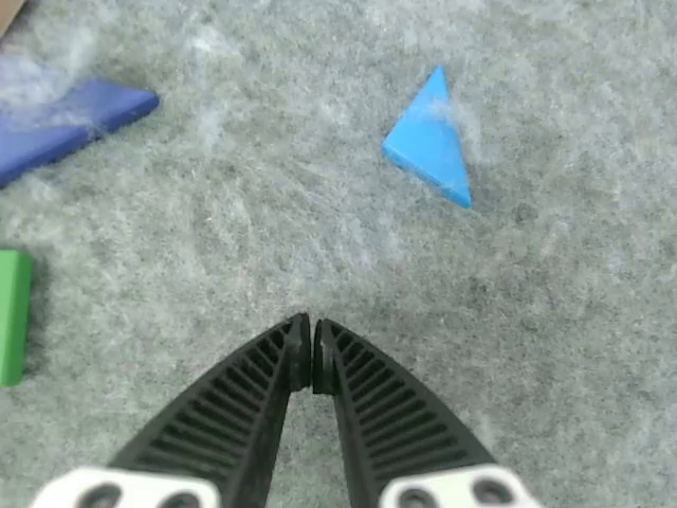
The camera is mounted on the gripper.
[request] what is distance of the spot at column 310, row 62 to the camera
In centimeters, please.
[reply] Around 16.2 centimeters.
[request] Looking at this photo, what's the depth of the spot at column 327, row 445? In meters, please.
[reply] About 0.146 meters from the camera.
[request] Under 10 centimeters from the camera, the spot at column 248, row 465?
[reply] Yes.
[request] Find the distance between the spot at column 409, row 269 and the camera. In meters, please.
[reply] Roughly 0.158 meters from the viewpoint.
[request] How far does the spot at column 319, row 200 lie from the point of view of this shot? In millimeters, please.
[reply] Roughly 156 millimeters.
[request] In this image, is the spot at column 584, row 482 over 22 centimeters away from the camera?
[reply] No.
